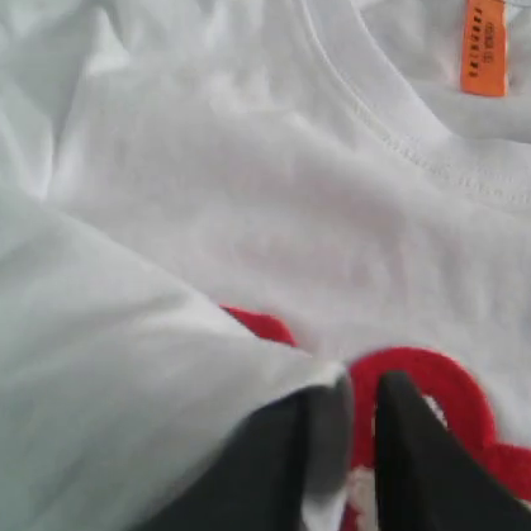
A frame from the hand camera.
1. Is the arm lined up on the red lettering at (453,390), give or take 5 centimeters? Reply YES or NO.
YES.
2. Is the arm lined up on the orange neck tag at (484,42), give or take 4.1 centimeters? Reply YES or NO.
NO.
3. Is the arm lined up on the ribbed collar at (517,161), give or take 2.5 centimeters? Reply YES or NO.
NO.
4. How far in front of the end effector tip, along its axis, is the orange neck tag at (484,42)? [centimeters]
12.5 centimeters.
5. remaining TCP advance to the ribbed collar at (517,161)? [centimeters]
8.4 centimeters.
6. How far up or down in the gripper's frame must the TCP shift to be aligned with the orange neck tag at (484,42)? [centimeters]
6.3 centimeters up.
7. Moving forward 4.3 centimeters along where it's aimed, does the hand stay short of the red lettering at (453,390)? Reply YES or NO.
NO.
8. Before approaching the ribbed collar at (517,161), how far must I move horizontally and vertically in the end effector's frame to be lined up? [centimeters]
5.3 centimeters right, 3.1 centimeters up.
